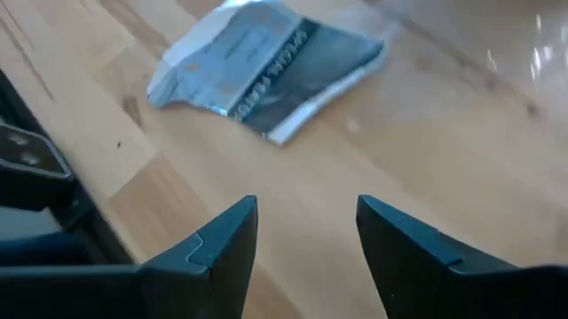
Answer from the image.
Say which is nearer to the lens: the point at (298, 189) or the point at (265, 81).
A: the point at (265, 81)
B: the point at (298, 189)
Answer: B
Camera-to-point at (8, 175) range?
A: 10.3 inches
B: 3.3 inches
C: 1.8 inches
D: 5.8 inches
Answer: D
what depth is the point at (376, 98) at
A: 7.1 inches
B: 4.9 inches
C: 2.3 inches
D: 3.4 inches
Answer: A
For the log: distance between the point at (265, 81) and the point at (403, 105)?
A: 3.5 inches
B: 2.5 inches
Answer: A
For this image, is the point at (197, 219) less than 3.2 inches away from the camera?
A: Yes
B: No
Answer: B
